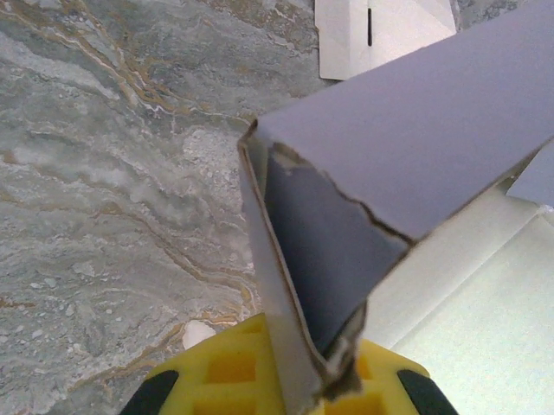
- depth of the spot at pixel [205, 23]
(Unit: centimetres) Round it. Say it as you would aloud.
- Twenty-four centimetres
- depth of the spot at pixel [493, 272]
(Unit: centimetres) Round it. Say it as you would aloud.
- Nineteen centimetres
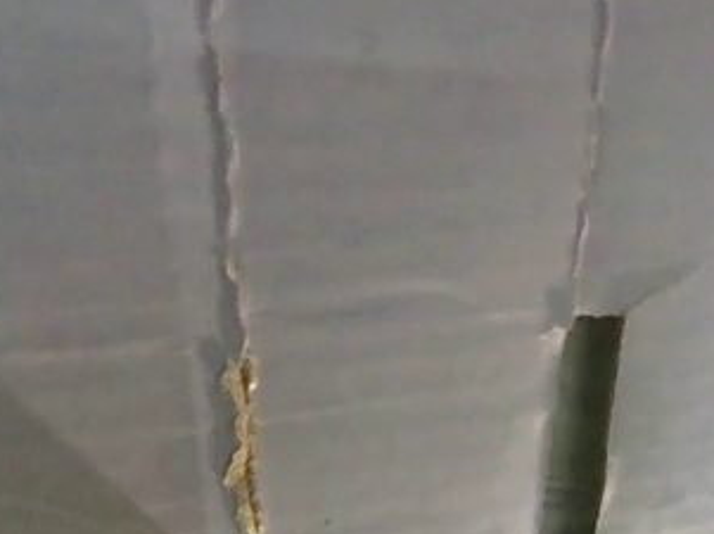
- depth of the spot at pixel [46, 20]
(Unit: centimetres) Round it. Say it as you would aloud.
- Seven centimetres
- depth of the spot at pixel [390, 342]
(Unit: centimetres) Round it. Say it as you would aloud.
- Nine centimetres
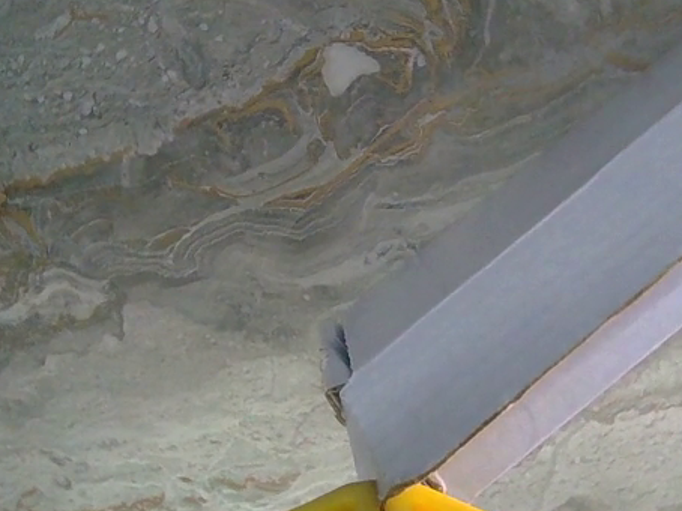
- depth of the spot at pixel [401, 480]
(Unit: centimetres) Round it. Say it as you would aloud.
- Eight centimetres
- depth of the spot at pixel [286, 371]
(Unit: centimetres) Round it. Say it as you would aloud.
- Twenty-four centimetres
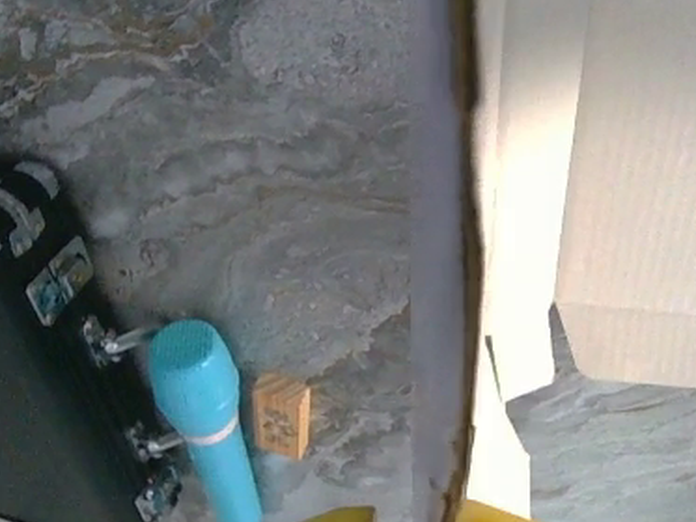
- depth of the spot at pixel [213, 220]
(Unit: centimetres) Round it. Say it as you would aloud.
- Thirty-five centimetres
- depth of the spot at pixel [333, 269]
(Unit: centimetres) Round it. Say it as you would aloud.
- Thirty-four centimetres
